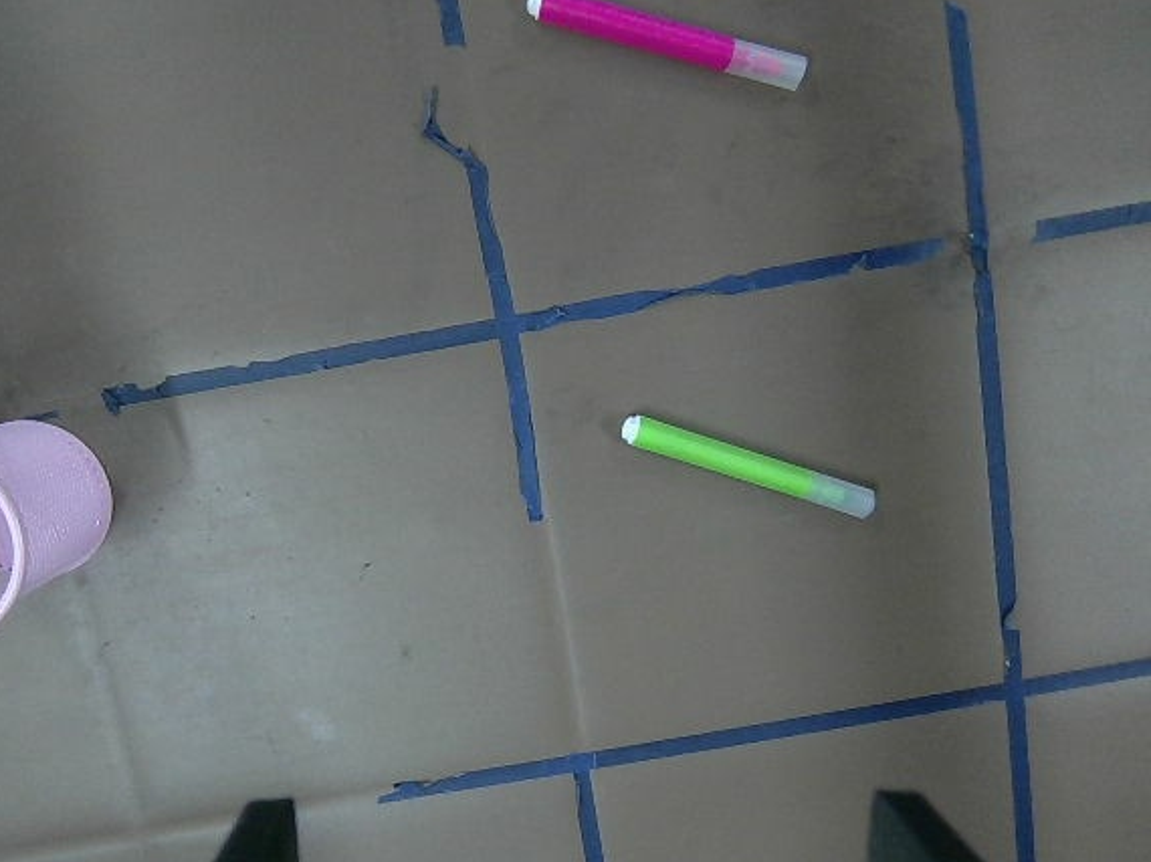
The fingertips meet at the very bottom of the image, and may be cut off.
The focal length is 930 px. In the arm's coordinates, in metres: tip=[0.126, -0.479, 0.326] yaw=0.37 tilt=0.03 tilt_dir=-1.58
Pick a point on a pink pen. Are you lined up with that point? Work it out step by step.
Pink pen: at (744, 53)
Going straight down, the gripper lands at: (540, 516)
Error right in the picture ≈ 0.098 m
Error up in the picture ≈ 0.223 m
Picture right, in the arm's axes = (cos(yaw), sin(yaw)) = (cos(0.37), sin(0.37)) = (0.932, 0.362)
Picture up, in the arm's axes = (-sin(yaw), cos(yaw)) = (-0.362, 0.932)
Move = error right * picture right + error up * picture up = 0.098 * (0.932, 0.362) + 0.223 * (-0.362, 0.932) = (0.011, 0.243) m
New position = tip + move = (0.126, -0.479) + (0.011, 0.243) = (0.137, -0.236) m
Distance to move = sqrt(0.011^2 + 0.243^2) = 0.243 m
Lined up (within 0.02 m)? 0.243 >= 0.02, so no
